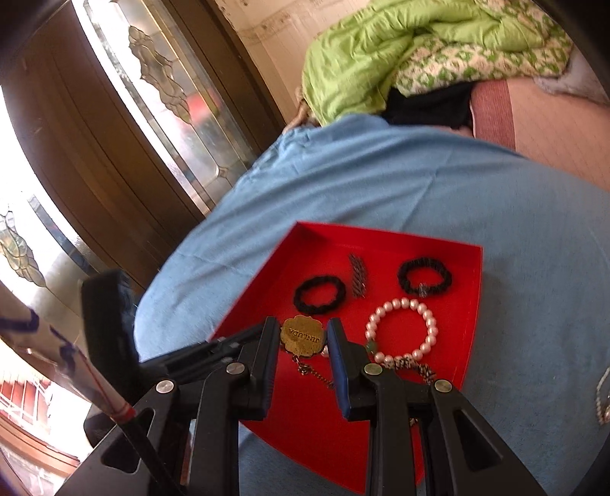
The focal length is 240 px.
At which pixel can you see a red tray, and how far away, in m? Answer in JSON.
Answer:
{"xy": [454, 260], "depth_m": 0.212}

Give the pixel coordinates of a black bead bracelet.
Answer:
(424, 276)

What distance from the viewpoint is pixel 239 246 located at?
0.378 metres

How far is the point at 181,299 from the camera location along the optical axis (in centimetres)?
35.5

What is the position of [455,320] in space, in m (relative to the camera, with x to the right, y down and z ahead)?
(0.145, 0.054, 0.180)

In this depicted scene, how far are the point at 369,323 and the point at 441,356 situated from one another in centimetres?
7.6

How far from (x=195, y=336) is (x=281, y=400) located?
16.2 cm

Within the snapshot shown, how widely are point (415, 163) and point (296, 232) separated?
25.9 centimetres

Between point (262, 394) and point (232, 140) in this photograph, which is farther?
point (232, 140)

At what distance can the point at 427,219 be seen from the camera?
0.277 m

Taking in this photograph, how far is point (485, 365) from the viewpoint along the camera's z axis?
143 mm

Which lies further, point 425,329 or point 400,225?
point 400,225

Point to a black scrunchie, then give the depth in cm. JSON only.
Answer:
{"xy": [319, 295], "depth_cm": 26.0}

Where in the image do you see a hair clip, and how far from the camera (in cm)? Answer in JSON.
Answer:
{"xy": [357, 276], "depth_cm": 25.1}

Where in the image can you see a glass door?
(145,126)

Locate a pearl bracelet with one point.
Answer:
(400,331)

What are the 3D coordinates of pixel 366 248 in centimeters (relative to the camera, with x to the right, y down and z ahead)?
(8.0, -1.8, 27.7)

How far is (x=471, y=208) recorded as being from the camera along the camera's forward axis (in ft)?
0.846

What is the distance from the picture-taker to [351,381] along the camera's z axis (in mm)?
73

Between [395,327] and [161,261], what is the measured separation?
88.0cm

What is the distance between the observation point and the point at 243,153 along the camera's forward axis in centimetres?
94.3

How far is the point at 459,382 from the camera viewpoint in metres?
0.126

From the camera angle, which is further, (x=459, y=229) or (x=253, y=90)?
(x=253, y=90)
